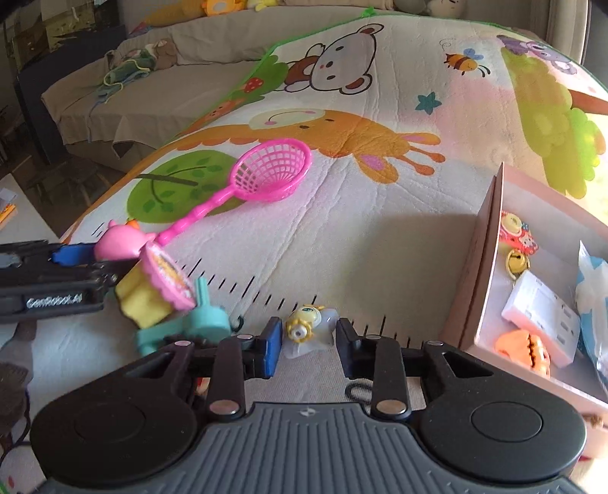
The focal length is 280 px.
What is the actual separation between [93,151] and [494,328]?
1654 millimetres

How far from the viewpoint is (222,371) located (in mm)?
70

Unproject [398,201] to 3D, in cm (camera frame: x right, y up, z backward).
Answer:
(9.1, 5.5, -26.9)

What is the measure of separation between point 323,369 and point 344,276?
74mm

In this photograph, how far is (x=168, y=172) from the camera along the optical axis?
0.314m

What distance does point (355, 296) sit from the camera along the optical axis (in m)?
0.199

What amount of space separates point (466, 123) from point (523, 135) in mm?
94

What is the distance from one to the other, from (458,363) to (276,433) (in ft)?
0.193

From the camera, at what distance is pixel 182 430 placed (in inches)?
1.84

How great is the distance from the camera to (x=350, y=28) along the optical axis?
0.507m

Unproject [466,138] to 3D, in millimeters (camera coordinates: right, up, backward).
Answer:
(236, 176, -349)

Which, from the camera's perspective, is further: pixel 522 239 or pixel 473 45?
pixel 473 45

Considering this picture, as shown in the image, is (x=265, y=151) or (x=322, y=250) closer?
(x=322, y=250)

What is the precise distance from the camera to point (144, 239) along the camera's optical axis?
0.671 ft

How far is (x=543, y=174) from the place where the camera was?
0.904 feet

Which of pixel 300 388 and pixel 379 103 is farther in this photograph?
pixel 379 103

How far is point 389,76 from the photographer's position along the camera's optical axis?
43.5 centimetres

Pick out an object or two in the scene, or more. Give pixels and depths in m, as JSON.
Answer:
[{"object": "pink-and-yellow cupcake toy", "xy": [159, 288], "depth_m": 0.151}, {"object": "open cardboard box", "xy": [490, 266], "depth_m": 0.128}]
